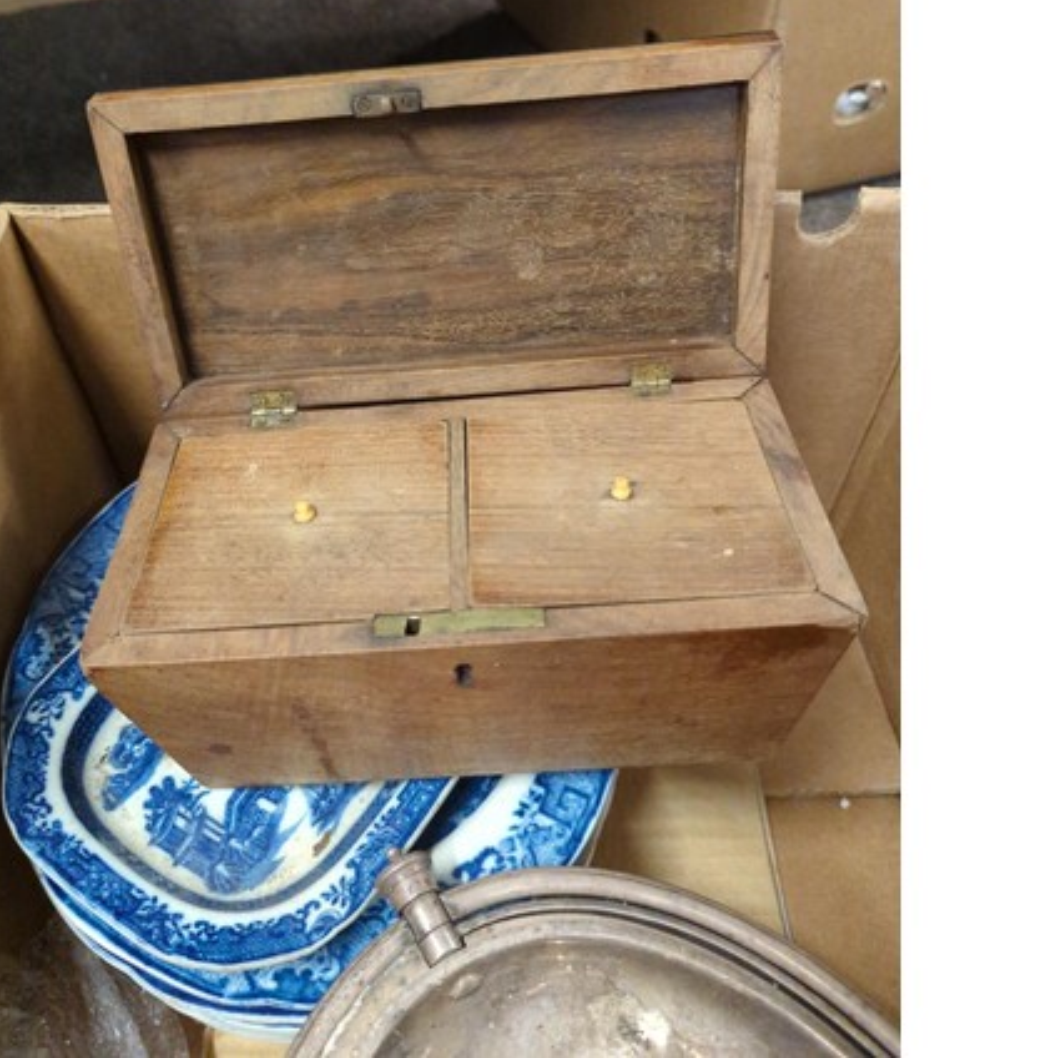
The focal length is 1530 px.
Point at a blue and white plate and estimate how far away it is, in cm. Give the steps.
Position in the image: (198, 822)
Opposite edges: (8, 757), (582, 862)
Size in pixels = √((582 - 8)² + (862 - 757)²) = 584 px
Real size ≈ 24.2 cm
Depth = focal length × real size / size in pixels = 1530 × 24.2 / 584 = 63.4 cm
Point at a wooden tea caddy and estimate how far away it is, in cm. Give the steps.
Position in the image: (465, 420)
Opposite edges: (450, 68), (472, 772)
Size in pixels = √((472 - 450)² + (772 - 68)²) = 704 px
Real size ≈ 27.9 cm
Depth = focal length × real size / size in pixels = 1530 × 27.9 / 704 = 60.6 cm
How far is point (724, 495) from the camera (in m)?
0.59
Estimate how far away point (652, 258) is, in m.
0.63
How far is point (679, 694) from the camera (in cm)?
57.5
